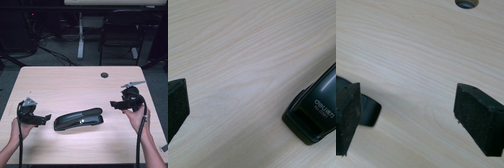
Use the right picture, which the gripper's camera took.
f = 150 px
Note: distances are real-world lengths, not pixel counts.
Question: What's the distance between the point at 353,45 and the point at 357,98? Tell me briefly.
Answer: Around 24.4 cm.

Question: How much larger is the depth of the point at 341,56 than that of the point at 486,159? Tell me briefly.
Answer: 5.5 cm more distance.

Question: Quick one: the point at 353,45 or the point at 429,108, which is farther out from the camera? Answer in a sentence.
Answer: The point at 353,45 is more distant.

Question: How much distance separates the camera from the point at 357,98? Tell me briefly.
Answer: 8.7 cm.

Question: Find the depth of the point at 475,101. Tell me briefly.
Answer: About 8.6 cm from the camera.

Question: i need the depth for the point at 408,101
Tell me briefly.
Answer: 25.3 cm.

